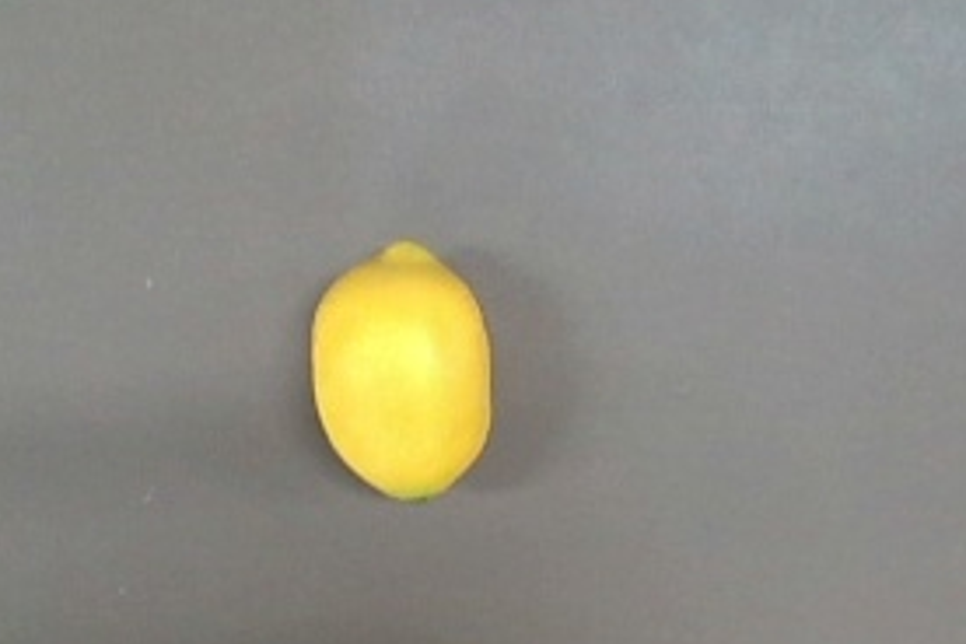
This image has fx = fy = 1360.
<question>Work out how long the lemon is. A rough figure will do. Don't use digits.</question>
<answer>ninety-one millimetres</answer>
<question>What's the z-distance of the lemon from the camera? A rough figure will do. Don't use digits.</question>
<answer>four hundred sixty-five millimetres</answer>
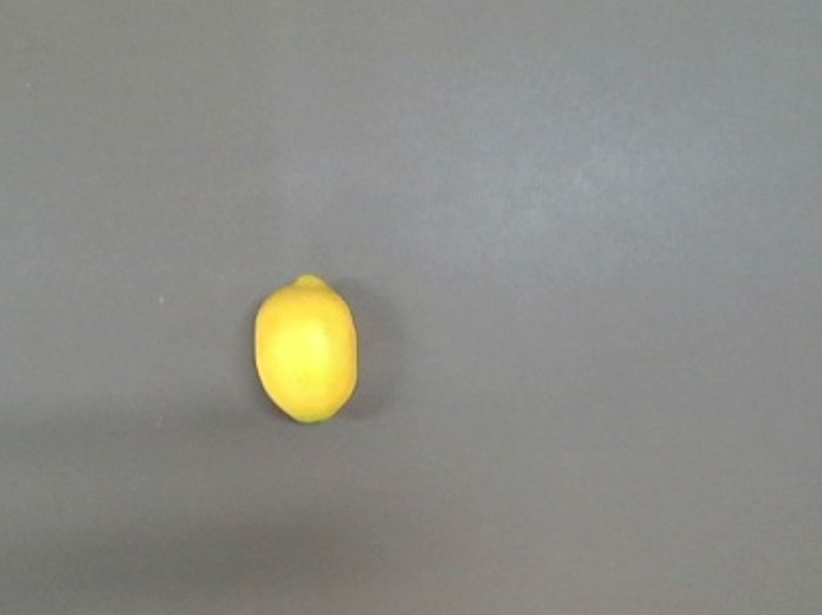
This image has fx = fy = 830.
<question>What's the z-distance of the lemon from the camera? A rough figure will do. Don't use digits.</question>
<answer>four hundred ninety-five millimetres</answer>
